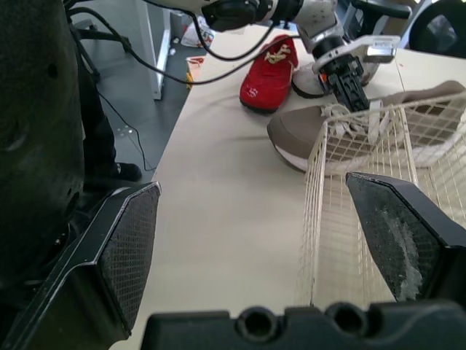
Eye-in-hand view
Q: From this photo, how wide is the red shoe at pixel 266,85? Use centimeters.
A: 7.0 cm.
Q: Find the distance between the red shoe at pixel 266,85 and the camera. Use centimeters.
A: 44.3 cm.
